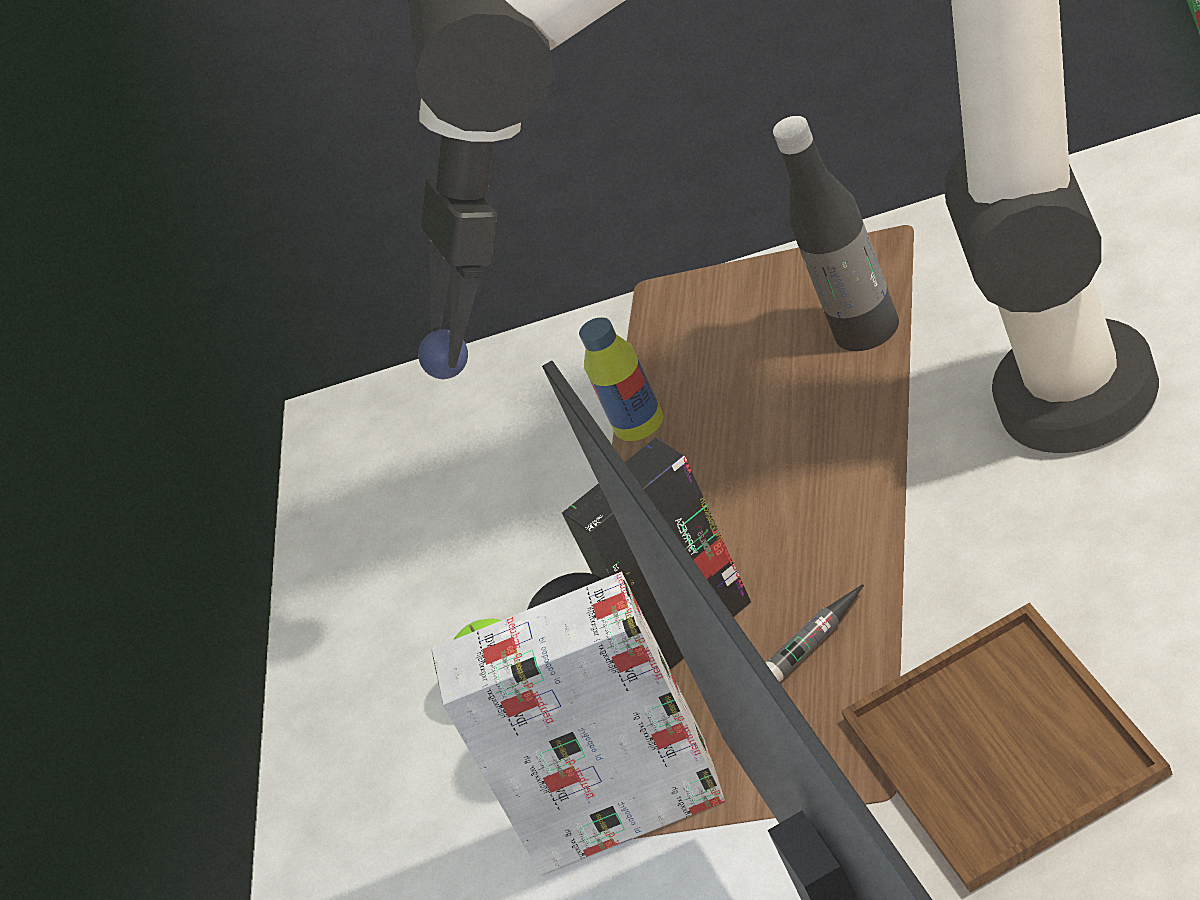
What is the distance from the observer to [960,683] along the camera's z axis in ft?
6.96

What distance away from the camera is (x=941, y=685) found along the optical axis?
6.973 ft

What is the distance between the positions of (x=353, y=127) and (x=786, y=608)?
240.2 cm

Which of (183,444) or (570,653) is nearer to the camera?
(570,653)

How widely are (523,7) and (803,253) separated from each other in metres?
0.46

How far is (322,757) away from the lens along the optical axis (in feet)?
7.60

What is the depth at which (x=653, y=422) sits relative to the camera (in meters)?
2.46

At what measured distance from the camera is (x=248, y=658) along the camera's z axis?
11.891ft

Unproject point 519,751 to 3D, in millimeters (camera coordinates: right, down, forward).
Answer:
(-60, 223, 2047)

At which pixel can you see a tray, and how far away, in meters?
(1004, 746), 2.059 meters

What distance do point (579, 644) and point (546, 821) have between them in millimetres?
173

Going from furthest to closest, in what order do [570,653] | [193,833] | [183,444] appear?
[183,444], [193,833], [570,653]

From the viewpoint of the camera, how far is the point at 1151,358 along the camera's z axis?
226.9cm

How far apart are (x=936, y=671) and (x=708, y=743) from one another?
0.19m

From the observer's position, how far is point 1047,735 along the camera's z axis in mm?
2052

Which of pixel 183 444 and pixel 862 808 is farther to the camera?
pixel 183 444

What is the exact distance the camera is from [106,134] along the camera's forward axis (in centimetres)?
476.1

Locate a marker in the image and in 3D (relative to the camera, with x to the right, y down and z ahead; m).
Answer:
[810,636], at (0.167, 0.148, 2.194)

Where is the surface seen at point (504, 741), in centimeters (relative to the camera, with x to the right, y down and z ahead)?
(-7.0, 21.5, 203.8)
